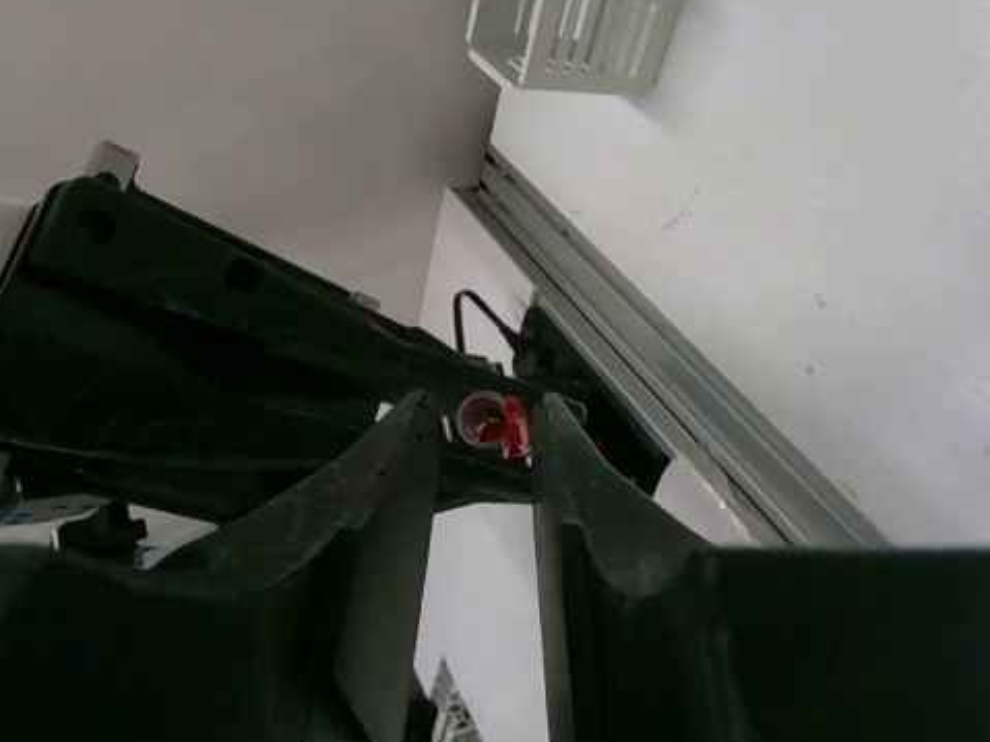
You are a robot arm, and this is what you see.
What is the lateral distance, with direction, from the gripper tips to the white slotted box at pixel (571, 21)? About 3.8 cm right, I think.
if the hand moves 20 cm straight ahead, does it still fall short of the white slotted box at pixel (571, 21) yes
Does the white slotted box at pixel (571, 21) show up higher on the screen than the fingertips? Yes.
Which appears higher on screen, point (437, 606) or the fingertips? In the 2D image, the fingertips appear higher than point (437, 606).
